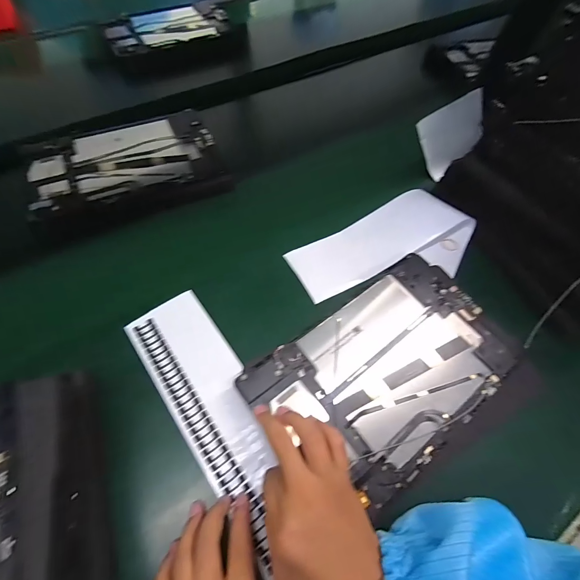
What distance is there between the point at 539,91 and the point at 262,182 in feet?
1.147

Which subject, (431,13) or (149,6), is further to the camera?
(431,13)

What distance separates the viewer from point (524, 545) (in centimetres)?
20.2

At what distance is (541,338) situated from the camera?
1.141ft

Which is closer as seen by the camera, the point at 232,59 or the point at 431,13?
the point at 232,59

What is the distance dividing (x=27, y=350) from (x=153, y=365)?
38.5 centimetres

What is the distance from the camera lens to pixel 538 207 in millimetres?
315

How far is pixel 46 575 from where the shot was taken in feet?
0.580

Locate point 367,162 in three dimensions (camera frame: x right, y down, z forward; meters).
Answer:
(0.208, -0.339, 0.843)

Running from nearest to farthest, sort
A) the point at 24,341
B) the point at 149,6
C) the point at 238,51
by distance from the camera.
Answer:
the point at 24,341 → the point at 149,6 → the point at 238,51

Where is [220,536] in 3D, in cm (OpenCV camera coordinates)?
(-5.0, 17.6, 22.6)

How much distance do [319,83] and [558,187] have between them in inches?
27.85

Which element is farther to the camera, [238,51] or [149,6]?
[238,51]

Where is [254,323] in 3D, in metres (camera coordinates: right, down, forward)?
(-0.037, 0.036, 0.337)

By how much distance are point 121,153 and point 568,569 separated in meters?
0.602

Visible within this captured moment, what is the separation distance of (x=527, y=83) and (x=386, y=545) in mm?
386

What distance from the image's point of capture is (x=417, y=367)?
29.5 cm

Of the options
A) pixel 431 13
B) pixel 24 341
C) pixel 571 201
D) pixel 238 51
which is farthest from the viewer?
pixel 431 13

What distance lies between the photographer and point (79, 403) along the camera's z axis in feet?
0.873

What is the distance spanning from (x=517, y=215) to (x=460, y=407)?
0.212 metres

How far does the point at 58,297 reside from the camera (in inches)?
23.63

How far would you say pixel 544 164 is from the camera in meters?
0.293

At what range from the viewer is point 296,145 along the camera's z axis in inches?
36.22
